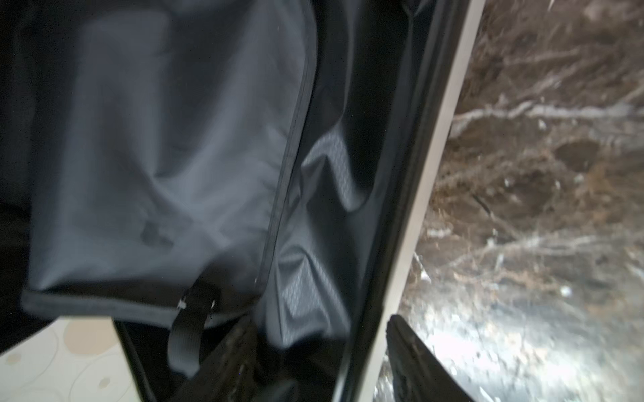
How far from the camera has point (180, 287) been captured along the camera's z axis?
209mm

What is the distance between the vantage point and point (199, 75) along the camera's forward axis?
17.8 cm

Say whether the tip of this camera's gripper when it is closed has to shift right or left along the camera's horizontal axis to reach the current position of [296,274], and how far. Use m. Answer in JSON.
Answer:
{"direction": "left", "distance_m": 0.021}

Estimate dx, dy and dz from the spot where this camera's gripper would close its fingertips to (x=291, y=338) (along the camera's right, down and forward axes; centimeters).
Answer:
(-2.6, 6.5, 10.5)

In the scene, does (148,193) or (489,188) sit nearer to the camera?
(489,188)

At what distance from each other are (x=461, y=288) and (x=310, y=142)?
5.77 inches

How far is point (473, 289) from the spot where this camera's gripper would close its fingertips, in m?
0.116

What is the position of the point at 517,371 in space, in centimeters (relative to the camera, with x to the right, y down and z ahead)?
(12.1, 9.9, 13.9)

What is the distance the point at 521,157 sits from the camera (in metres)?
0.134

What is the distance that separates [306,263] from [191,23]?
19.4 cm

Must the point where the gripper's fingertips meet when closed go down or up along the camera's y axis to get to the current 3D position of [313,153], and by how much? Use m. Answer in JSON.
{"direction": "up", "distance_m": 0.084}

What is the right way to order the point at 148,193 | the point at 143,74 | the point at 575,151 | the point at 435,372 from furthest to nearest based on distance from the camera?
the point at 148,193 > the point at 143,74 > the point at 575,151 > the point at 435,372

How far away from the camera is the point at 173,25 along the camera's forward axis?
16.8 cm

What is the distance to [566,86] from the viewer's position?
0.400ft

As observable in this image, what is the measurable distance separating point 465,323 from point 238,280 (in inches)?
7.78

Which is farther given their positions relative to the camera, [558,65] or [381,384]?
[381,384]

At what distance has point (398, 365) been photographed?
7.4 centimetres

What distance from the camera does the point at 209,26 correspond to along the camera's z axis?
17.0cm

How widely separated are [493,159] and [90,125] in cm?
28.9

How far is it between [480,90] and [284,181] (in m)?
0.156

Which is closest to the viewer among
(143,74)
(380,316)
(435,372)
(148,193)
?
(435,372)

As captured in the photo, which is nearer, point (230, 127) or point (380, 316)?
point (380, 316)

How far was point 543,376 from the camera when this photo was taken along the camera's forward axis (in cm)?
13.2

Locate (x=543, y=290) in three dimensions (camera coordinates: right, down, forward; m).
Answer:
(0.129, 0.049, 0.130)

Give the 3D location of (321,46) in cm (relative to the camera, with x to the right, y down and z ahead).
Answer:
(0.1, -10.7, 16.9)

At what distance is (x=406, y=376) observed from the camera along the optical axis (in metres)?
0.068

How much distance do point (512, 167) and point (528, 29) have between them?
0.074 m
